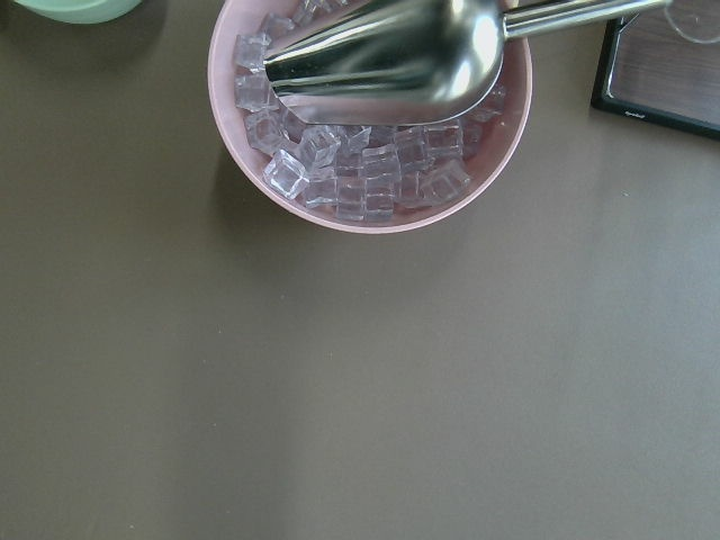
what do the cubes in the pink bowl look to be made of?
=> They look like clear plastic or ice.
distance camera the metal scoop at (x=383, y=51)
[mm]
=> about 308 millimetres
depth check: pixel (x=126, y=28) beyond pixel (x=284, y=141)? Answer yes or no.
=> yes
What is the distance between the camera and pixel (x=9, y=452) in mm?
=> about 384 millimetres
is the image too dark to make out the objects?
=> no, clear enough to see
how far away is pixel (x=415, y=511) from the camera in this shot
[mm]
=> about 391 millimetres
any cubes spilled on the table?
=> no, none visible
